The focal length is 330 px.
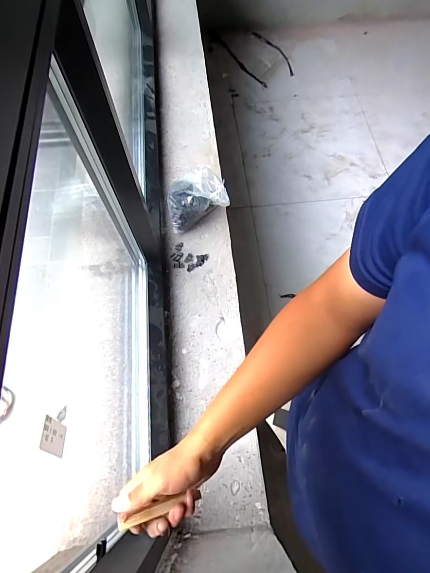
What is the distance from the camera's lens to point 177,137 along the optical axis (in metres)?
1.159

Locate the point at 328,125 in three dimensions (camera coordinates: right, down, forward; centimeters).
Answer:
(70.3, -99.8, 202.7)

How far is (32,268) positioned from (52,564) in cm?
185.5

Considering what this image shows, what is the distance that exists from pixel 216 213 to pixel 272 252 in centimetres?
75.0

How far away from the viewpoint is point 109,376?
835 millimetres

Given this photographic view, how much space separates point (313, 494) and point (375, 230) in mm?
268

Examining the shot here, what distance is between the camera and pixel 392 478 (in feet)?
0.734

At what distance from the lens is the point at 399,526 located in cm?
21.7

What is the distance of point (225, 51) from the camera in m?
2.350

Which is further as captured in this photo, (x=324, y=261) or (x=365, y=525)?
(x=324, y=261)

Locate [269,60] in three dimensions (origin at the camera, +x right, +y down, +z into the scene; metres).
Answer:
(0.377, -1.573, 2.275)

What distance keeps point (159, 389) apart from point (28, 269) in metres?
1.768

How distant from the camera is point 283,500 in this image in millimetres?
1182

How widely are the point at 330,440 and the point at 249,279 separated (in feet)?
4.274

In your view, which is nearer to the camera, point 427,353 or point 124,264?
point 427,353

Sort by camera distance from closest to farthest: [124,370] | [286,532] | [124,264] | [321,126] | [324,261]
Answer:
[124,370]
[124,264]
[286,532]
[324,261]
[321,126]

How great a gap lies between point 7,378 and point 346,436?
2.288m

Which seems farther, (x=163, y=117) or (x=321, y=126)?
(x=321, y=126)

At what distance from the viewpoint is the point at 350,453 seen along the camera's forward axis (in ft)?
0.896

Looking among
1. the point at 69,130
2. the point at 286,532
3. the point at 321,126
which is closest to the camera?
the point at 69,130

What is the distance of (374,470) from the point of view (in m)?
0.241

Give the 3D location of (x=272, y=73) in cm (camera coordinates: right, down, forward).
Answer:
(39.5, -147.5, 226.5)

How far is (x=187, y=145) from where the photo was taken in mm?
1128
